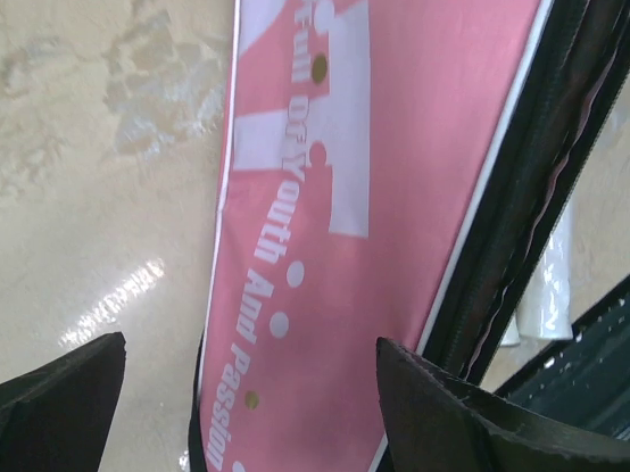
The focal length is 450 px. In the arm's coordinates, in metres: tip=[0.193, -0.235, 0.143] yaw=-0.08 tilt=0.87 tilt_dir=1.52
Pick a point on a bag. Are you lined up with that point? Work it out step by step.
Bag: pixel (411, 133)
Where the gripper would land if lowered straight down: (264, 317)
Gap right in the image ≈ 0.051 m
Gap up in the image ≈ 0.066 m
Image right, in the arm's axes = (cos(yaw), sin(yaw)) = (cos(-0.08), sin(-0.08)) = (0.997, -0.080)
Image up, in the arm's axes = (-sin(yaw), cos(yaw)) = (0.080, 0.997)
Move = gap right × image right + gap up × image up = 0.051 × (0.997, -0.080) + 0.066 × (0.080, 0.997) = (0.056, 0.062) m
Target = tip + move = (0.193, -0.235) + (0.056, 0.062) = (0.249, -0.173) m
Distance to move = √(0.056² + 0.062²) = 0.084 m
Lined up (within 0.02 m)? 0.084 ≥ 0.02, so no
